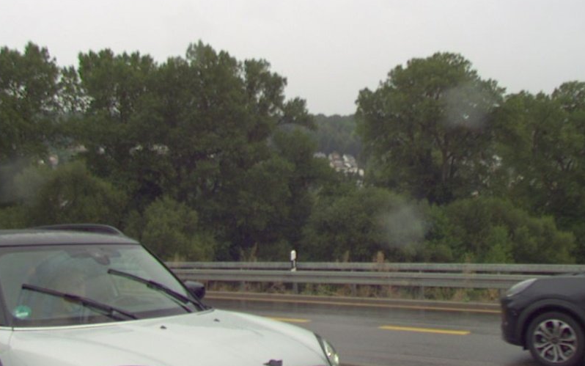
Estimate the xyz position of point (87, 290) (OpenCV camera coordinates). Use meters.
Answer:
(-1.46, 0.74, 5.11)

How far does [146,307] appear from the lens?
4939 mm

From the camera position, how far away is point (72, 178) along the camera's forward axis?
2954 inches

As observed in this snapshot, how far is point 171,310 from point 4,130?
79853mm

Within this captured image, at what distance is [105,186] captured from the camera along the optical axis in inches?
3042

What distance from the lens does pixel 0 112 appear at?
78861mm

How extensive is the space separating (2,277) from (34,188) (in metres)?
72.4

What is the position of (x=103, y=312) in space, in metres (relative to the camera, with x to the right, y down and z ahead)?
(-1.17, 0.78, 4.44)

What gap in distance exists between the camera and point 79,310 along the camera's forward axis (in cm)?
440

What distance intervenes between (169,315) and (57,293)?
1560 mm

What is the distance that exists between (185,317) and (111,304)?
65cm

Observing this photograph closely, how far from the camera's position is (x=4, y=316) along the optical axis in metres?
5.29

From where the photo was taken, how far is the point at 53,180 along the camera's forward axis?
74.0 meters

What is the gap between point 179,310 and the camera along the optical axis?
15.9ft

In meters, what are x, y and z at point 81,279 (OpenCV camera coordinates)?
(-1.56, 0.70, 5.28)

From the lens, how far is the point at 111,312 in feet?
14.6
